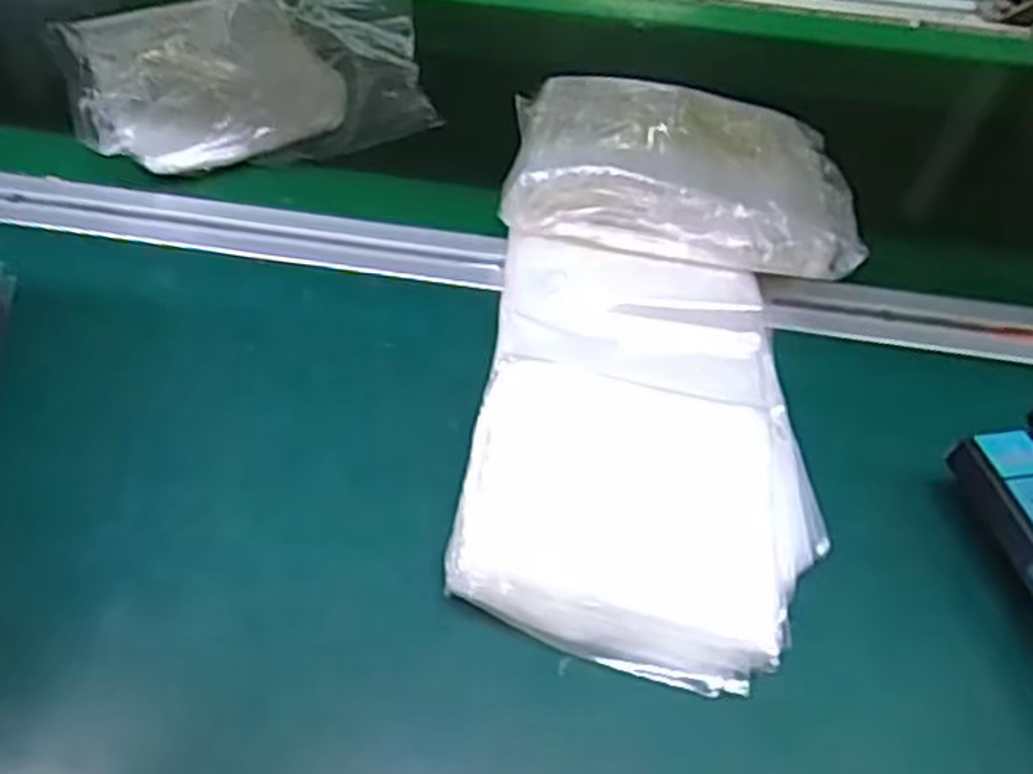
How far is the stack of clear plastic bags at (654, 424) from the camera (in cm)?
42.4
